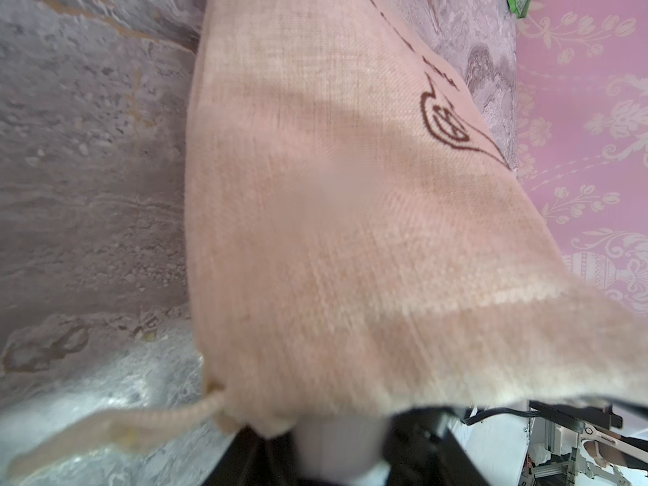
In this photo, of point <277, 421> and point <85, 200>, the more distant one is point <85, 200>.
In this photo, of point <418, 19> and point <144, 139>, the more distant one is point <418, 19>.
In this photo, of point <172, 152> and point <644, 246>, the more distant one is point <644, 246>.
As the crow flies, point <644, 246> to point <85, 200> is 76.9 cm.
